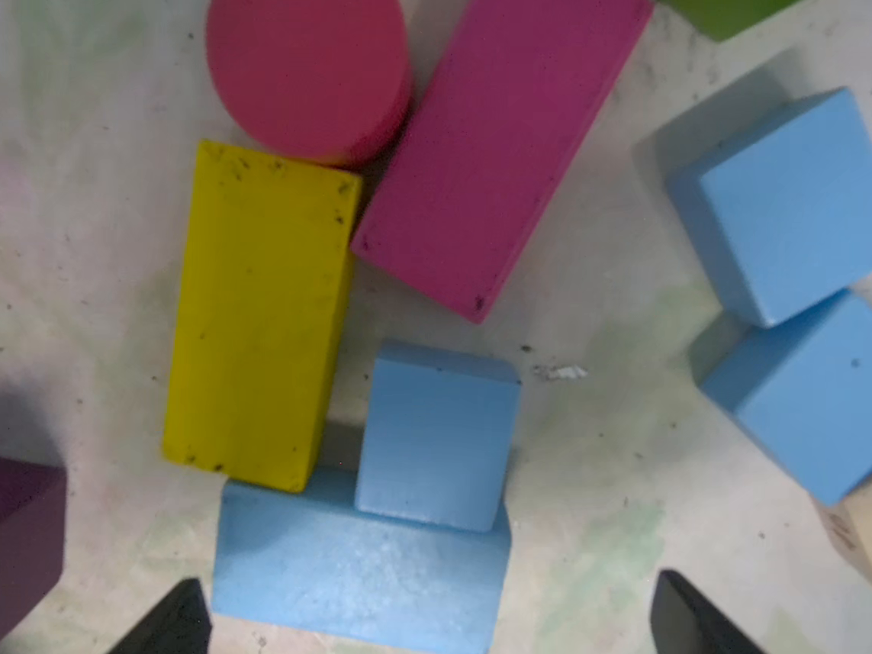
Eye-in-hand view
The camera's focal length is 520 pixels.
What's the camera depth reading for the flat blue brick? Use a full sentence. The distance between the lens and the flat blue brick is 0.105 meters.
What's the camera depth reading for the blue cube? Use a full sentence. The distance between the lens and the blue cube is 0.101 meters.
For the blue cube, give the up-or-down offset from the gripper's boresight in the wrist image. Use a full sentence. The vertical component of the blue cube's offset from the gripper axis, in the wrist image, is 0.021 meters up.
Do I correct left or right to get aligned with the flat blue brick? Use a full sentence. Horizontally, the flat blue brick is offset from the gripper to the left.
